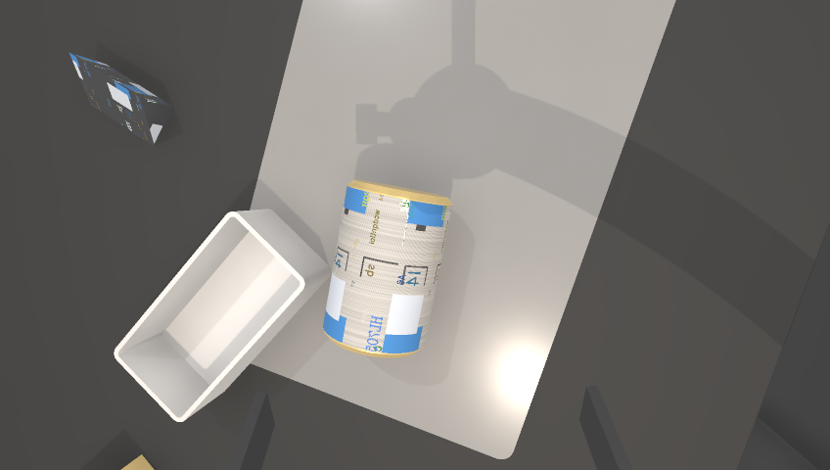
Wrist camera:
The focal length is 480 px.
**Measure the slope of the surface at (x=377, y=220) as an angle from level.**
6 deg.

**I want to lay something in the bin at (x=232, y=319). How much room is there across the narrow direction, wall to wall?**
3 inches.

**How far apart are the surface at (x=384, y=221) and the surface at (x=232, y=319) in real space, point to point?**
7 inches.

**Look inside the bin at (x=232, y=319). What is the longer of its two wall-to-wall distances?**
6 inches.

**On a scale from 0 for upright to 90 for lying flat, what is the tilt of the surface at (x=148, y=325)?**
0 deg.

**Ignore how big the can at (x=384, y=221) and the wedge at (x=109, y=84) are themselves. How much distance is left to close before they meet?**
7 inches.

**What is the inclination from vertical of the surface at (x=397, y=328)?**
55 deg.

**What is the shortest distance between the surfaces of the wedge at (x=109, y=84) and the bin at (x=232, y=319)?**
4 inches.

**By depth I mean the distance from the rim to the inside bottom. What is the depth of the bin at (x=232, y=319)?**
2 inches.

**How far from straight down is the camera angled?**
11 deg.

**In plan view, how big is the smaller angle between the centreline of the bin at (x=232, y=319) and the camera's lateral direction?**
47 deg.

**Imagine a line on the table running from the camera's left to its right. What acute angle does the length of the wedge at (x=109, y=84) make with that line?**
31 deg.

